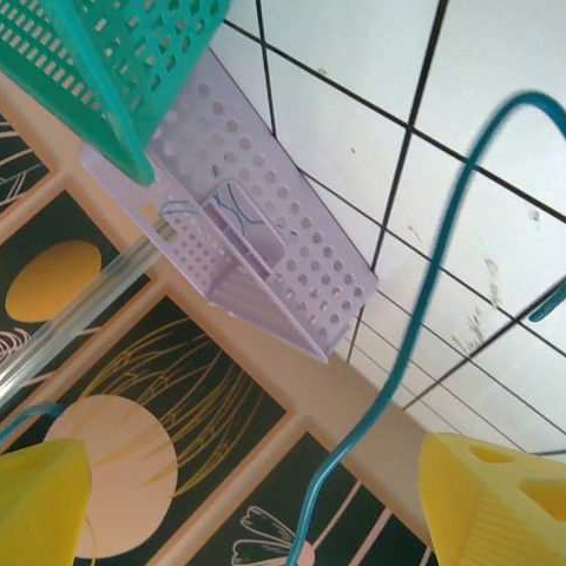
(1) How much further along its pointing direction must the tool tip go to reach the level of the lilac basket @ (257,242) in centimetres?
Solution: 24 centimeters
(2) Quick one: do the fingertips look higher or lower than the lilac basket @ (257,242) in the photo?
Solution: lower
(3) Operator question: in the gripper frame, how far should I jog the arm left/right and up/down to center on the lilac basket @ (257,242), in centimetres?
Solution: 1 centimeter right / 5 centimeters down
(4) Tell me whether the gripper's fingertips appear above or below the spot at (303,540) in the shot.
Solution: above
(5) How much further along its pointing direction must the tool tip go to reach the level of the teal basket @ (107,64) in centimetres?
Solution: 13 centimeters
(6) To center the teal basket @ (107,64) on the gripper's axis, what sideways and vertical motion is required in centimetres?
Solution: 6 centimeters left / 7 centimeters up
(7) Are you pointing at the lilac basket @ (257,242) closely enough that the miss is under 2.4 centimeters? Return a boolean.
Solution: false
